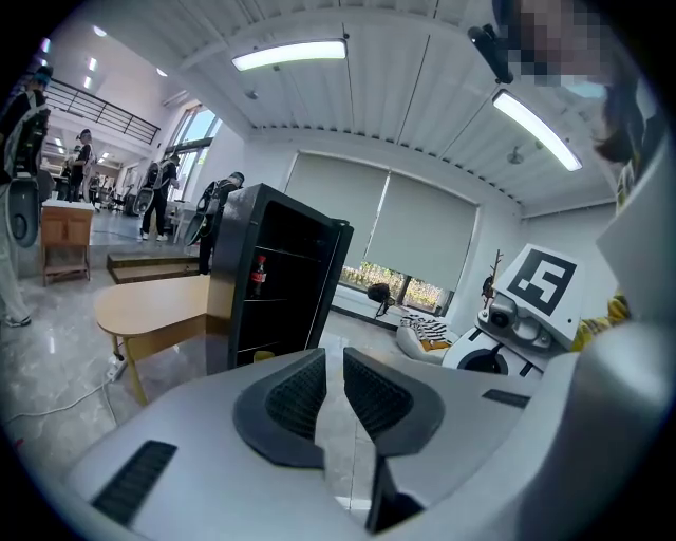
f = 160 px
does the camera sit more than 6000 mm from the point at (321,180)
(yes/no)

no

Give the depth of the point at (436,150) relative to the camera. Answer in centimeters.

179.5 cm or so.

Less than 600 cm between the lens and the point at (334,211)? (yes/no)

yes

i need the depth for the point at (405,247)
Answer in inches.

93.2 in from the camera.

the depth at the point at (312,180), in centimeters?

Maybe 245.4 cm.

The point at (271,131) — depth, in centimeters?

232.4 cm, roughly.

